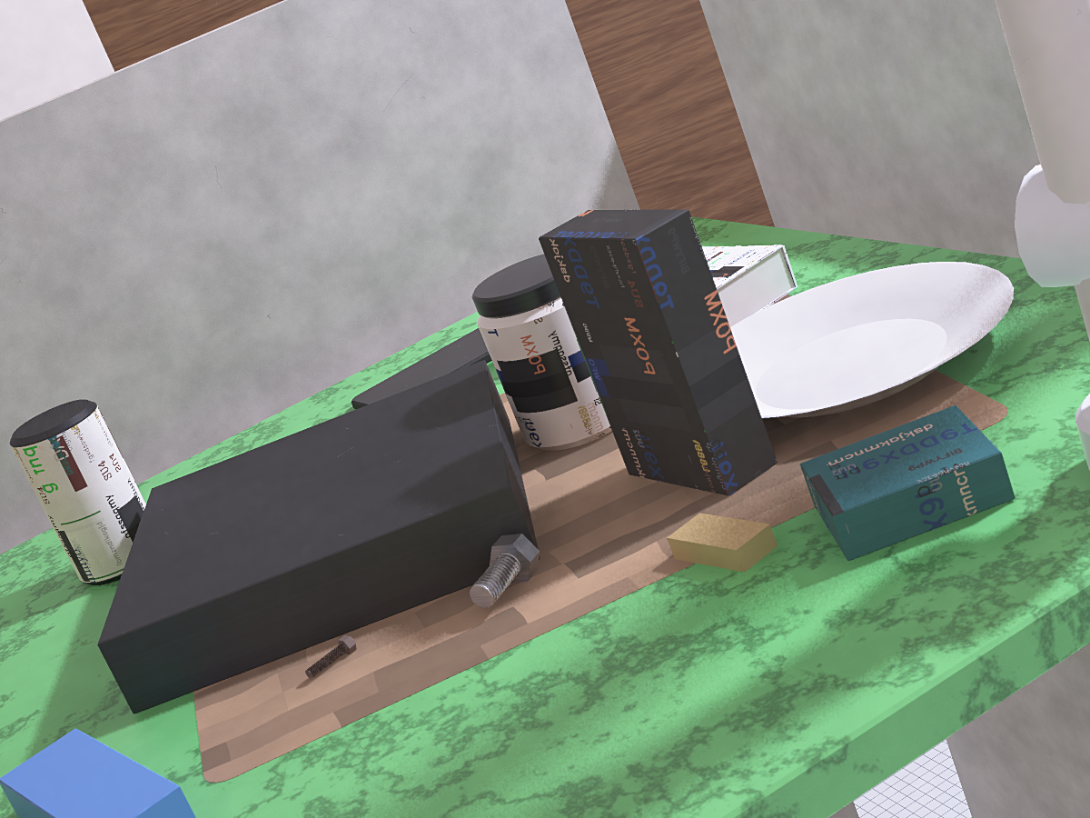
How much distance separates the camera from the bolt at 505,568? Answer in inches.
About 38.3 in.
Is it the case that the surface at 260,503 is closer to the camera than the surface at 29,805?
No.
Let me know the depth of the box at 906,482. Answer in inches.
About 34.1 in.
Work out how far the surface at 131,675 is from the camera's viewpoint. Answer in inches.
About 39.7 in.
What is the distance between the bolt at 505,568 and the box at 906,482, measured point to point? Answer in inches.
About 9.3 in.
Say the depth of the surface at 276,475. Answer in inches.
About 45.7 in.
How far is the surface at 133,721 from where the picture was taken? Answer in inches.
About 39.8 in.
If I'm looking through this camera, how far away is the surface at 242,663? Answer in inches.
About 39.9 in.
